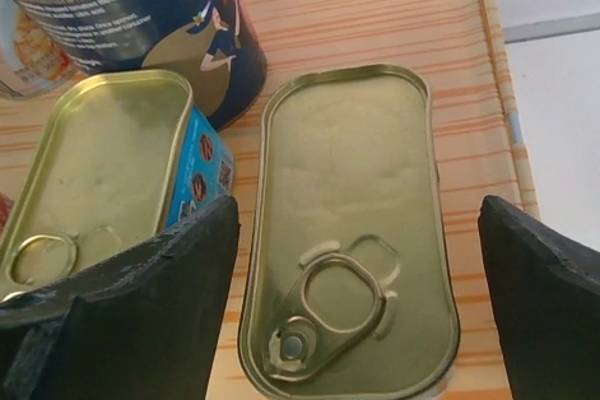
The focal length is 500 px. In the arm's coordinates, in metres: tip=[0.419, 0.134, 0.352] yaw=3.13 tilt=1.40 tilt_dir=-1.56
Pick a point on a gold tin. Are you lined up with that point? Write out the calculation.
Gold tin: at (350, 322)
Going straight down, the gripper lands at: (358, 206)
Gap right in the image ~ -0.001 m
Gap up in the image ~ -0.035 m
Image right, in the arm's axes = (cos(yaw), sin(yaw)) = (cos(3.13), sin(3.13)) = (-1.000, 0.012)
Image up, in the arm's axes = (-sin(yaw), cos(yaw)) = (-0.012, -1.000)
Move = gap right * image right + gap up * image up = -0.001 * (-1.000, 0.012) + (-0.035) * (-0.012, -1.000) = (0.001, 0.035) m
Goal = tip + move = (0.419, 0.134) + (0.001, 0.035) = (0.420, 0.169) m
Distance to move = sqrt(0.001**2 + 0.035**2) = 0.035 m
Lined up (within 0.02 m)? 0.035 >= 0.02, so no
